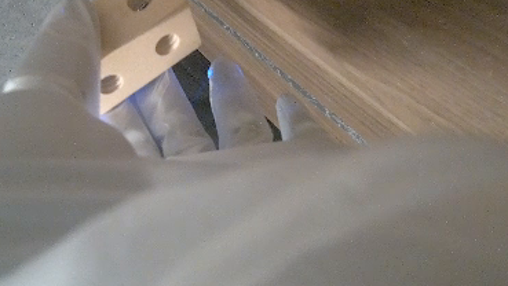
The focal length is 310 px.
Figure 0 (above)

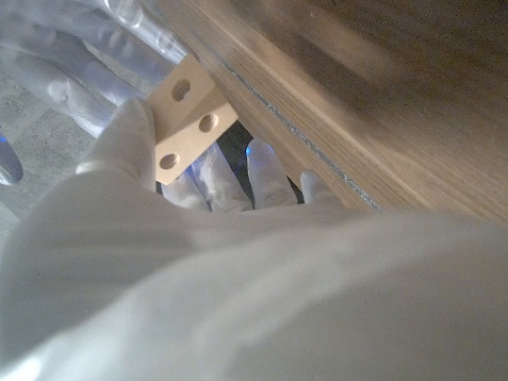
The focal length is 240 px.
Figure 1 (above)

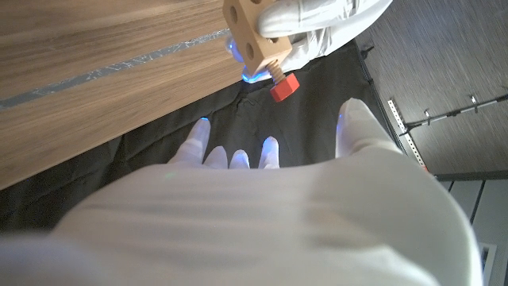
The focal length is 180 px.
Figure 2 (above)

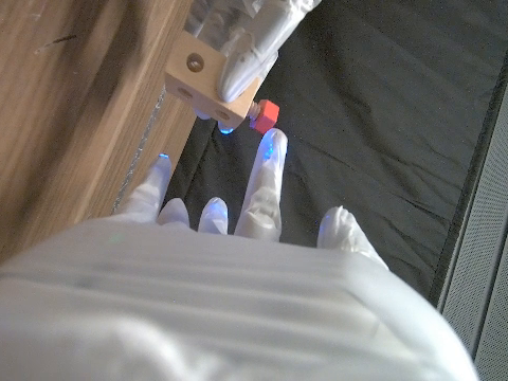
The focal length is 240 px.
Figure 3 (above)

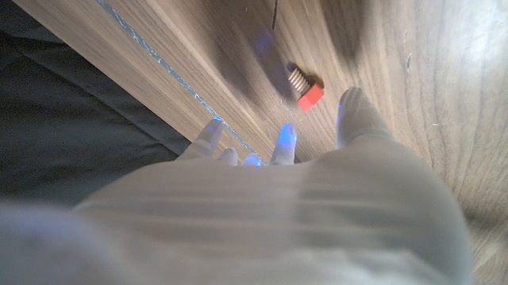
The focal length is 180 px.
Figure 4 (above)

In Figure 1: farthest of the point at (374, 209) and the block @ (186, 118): the point at (374, 209)
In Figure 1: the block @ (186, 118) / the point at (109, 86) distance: 4 inches
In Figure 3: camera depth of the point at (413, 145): 29 inches
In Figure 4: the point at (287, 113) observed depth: 9 inches
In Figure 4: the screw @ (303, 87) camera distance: 6 inches
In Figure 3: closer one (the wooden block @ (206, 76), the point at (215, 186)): the wooden block @ (206, 76)
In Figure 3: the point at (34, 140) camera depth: 6 inches
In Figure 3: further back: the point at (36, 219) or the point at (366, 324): the point at (36, 219)
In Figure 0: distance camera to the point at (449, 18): 5 inches
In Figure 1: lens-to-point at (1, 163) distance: 5 inches
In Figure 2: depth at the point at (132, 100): 15 inches
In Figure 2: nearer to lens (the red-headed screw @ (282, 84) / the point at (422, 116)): the red-headed screw @ (282, 84)
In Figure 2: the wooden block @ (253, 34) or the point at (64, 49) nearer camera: the wooden block @ (253, 34)
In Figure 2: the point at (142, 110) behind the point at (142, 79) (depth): 4 inches
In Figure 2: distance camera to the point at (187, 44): 13 inches
